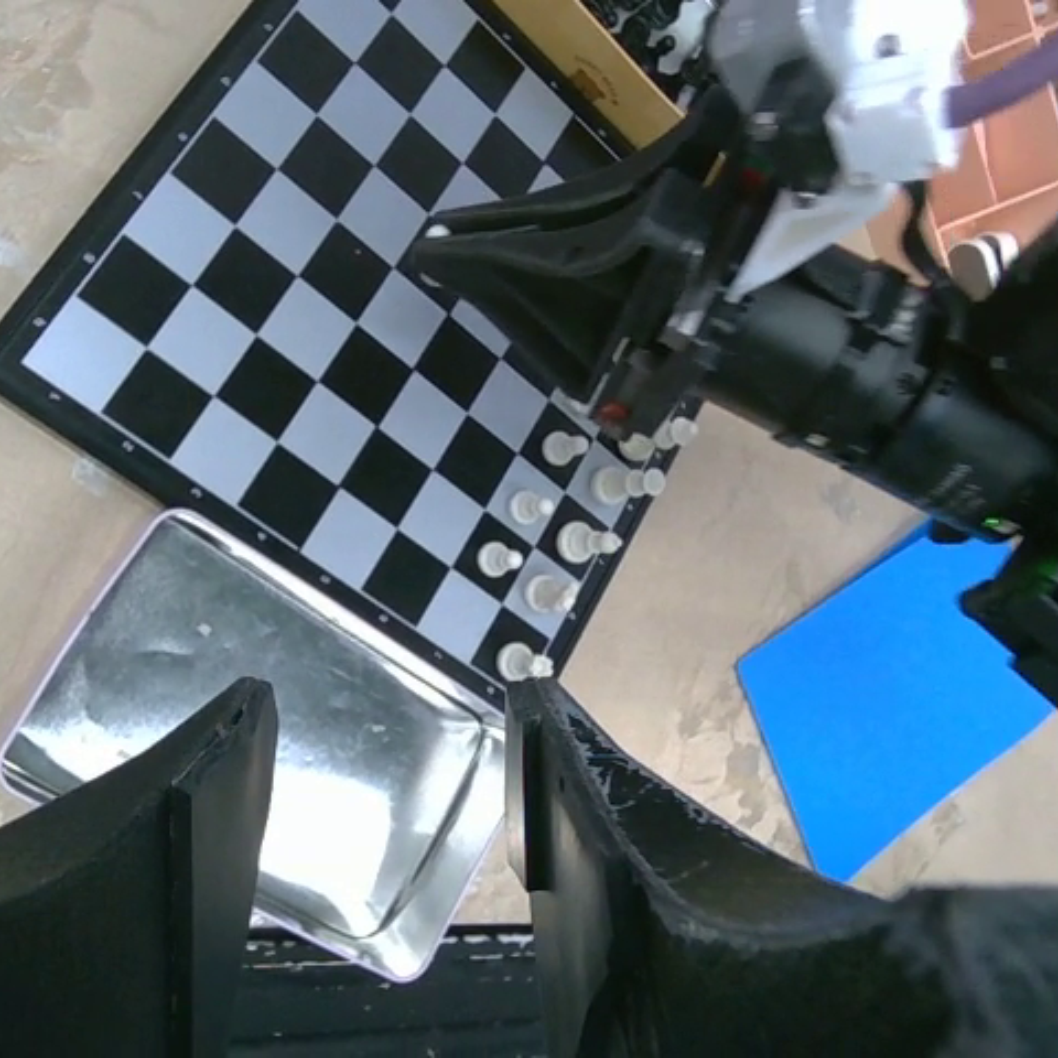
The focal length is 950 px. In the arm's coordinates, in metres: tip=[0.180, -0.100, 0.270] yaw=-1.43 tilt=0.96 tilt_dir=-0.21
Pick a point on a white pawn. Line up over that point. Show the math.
White pawn: pixel (565, 446)
Going straight down, the gripper lands at: (144, 628)
Offset right in the image ~ 0.187 m
Offset up in the image ~ 0.083 m
Image right, in the arm's axes = (cos(yaw), sin(yaw)) = (cos(-1.43), sin(-1.43)) = (0.140, -0.990)
Image up, in the arm's axes = (-sin(yaw), cos(yaw)) = (0.990, 0.140)
Move = offset right * image right + offset up * image up = 0.187 * (0.140, -0.990) + 0.083 * (0.990, 0.140) = (0.108, -0.174) m
Goal = tip + move = (0.180, -0.100) + (0.108, -0.174) = (0.288, -0.274) m
Distance to move = sqrt(0.108**2 + (-0.174)**2) = 0.205 m
Lined up to begin with (within 0.02 m)? 0.205 >= 0.02, so no
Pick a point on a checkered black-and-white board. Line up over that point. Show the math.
Checkered black-and-white board: pixel (228, 342)
Going straight down, the gripper lands at: (144, 628)
Offset right in the image ~ 0.028 m
Offset up in the image ~ 0.114 m
Image right, in the arm's axes = (cos(yaw), sin(yaw)) = (cos(-1.43), sin(-1.43)) = (0.140, -0.990)
Image up, in the arm's axes = (-sin(yaw), cos(yaw)) = (0.990, 0.140)
Move = offset right * image right + offset up * image up = 0.028 * (0.140, -0.990) + 0.114 * (0.990, 0.140) = (0.117, -0.012) m
Goal = tip + move = (0.180, -0.100) + (0.117, -0.012) = (0.297, -0.112) m
Distance to move = sqrt(0.117**2 + (-0.012)**2) = 0.118 m
Lined up to begin with (within 0.02 m)? 0.118 >= 0.02, so no
